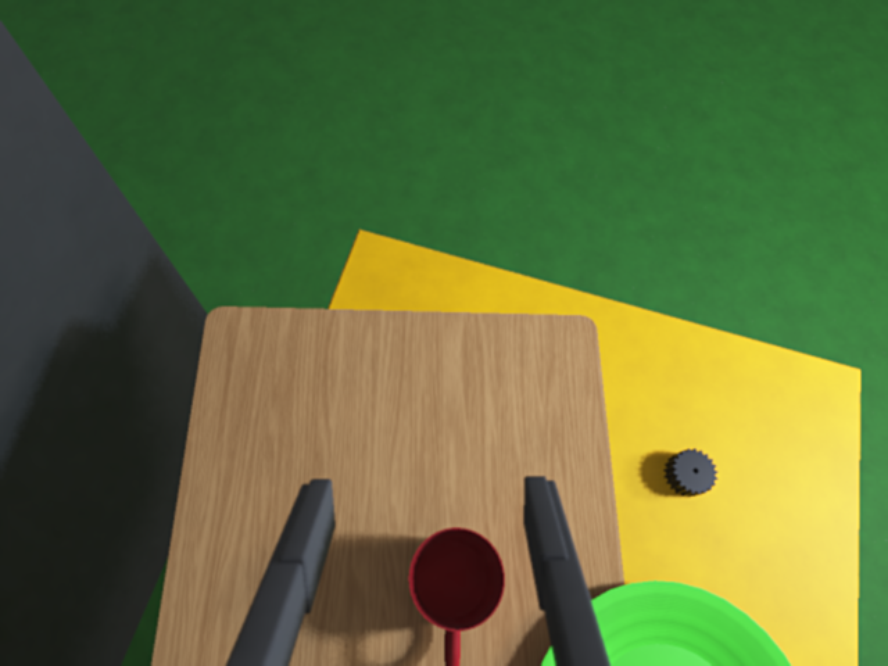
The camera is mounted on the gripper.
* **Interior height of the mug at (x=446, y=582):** 6 cm
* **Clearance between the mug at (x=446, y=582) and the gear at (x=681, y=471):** 19 cm
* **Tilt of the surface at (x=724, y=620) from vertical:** 72°
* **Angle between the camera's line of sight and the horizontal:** 67°
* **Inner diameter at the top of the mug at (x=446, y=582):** 7 cm
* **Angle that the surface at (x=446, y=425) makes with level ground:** 0°
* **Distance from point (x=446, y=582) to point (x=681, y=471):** 24 cm
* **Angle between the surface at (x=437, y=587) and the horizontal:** 0°
